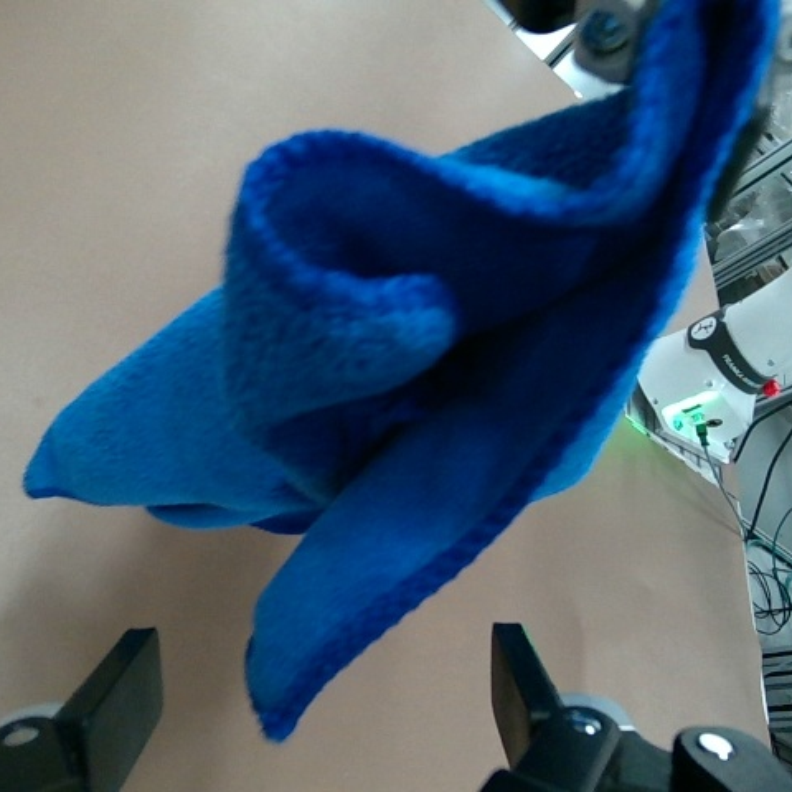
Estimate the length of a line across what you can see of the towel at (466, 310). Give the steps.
Physical size ≈ 6.4 cm
Opposite edges: (293, 135), (601, 448)
Size in the image = √((601 - 293)² + (448 - 135)²) = 439 px
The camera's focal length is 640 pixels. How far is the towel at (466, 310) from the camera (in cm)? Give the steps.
Distance = focal length × physical size / size in the image = 640 × 6.4 / 439 = 9.3 cm
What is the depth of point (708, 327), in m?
0.89
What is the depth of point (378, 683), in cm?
51.5
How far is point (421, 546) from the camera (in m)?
0.11
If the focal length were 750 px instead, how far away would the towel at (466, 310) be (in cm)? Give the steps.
Distance = focal length × physical size / size in the image = 750 × 6.4 / 439 = 10.9 cm
